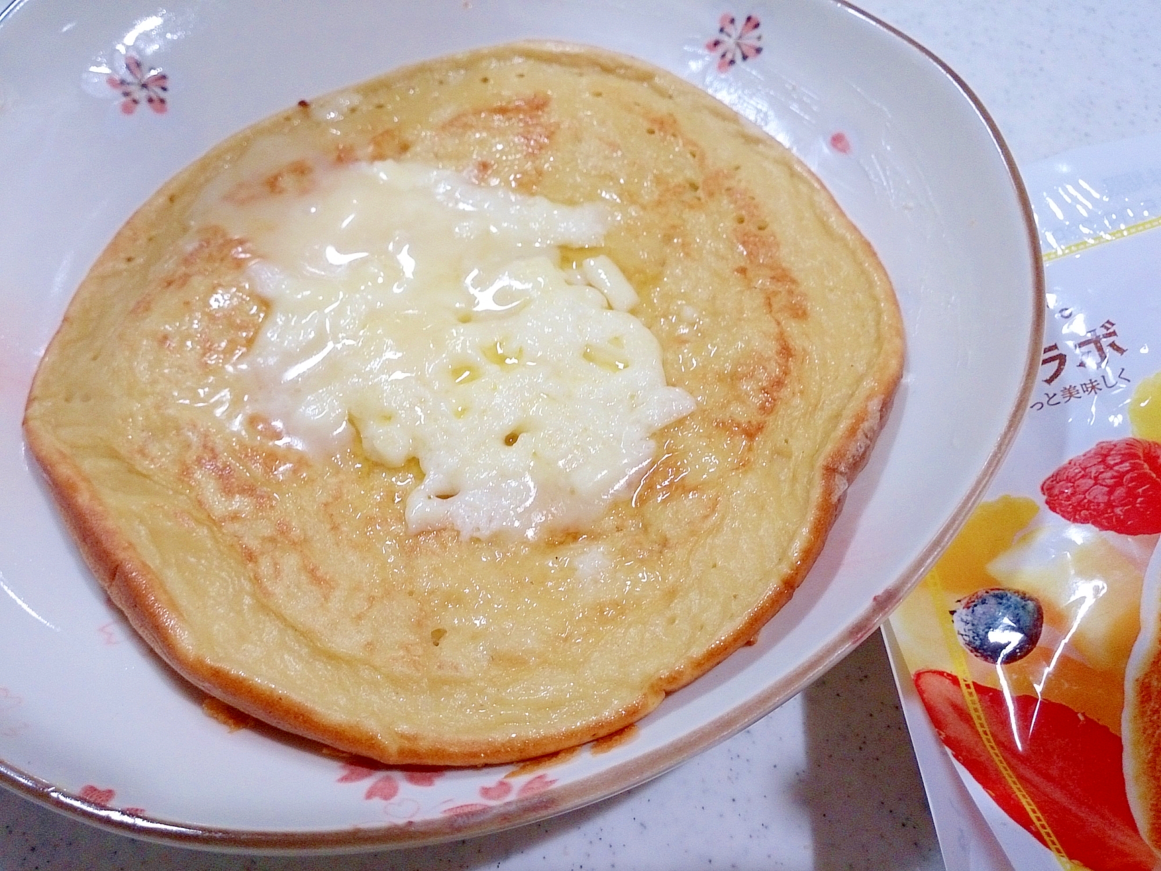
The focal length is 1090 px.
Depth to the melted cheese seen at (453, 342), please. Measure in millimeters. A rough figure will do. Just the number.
211
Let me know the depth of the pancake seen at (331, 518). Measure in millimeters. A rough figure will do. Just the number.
202
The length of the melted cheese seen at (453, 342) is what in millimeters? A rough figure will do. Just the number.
98
